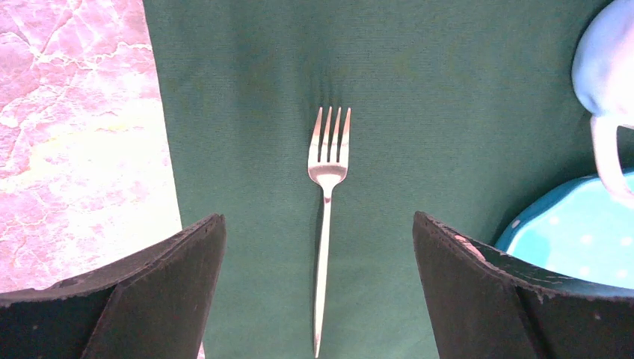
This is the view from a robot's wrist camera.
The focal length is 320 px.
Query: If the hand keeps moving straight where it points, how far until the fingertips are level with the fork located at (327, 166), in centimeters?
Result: 6.6 cm
